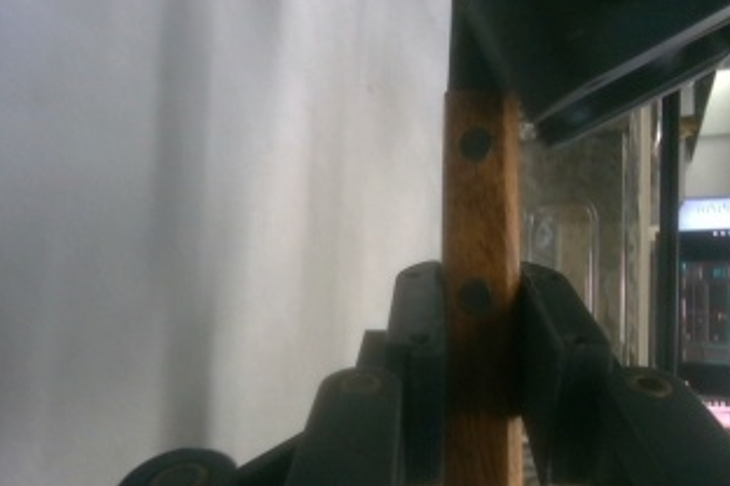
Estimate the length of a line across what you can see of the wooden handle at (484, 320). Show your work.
True size ~ 1.0 cm
Edges: (448, 320), (513, 320)
Size in the image = 513 - 448 = 65 px
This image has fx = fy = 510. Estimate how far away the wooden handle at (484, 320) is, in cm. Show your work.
Distance = focal length * true size / size in the image = 510 * 1.0 / 65 = 7.8 cm
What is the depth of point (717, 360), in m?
1.657
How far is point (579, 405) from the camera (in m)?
0.069
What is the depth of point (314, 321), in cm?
14.0
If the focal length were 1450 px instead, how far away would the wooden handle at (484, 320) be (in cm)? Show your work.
Distance = focal length * true size / size in the image = 1450 * 1.0 / 65 = 22.3 cm
